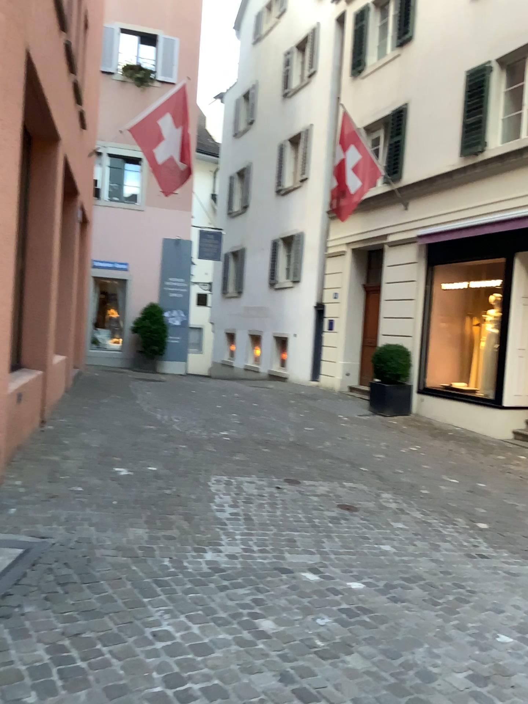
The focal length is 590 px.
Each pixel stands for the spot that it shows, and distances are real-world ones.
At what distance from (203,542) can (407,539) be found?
1627 millimetres

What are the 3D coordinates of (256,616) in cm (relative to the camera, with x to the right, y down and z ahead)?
(-3, 128, 276)

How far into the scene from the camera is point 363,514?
16.1ft

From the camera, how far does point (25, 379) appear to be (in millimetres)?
4344

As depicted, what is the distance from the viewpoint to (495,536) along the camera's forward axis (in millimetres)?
4852

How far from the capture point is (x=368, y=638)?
8.98 ft

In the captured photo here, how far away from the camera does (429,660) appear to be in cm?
262

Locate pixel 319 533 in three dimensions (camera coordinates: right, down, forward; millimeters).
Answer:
(405, 1367, 4238)

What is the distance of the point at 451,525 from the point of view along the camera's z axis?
4.97m

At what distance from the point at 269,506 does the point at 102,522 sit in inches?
59.7

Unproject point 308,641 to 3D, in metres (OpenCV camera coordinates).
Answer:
(0.20, 1.32, 2.61)

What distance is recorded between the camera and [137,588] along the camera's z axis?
2857 mm

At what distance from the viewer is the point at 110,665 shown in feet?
7.24

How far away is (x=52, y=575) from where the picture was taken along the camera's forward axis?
2896 mm
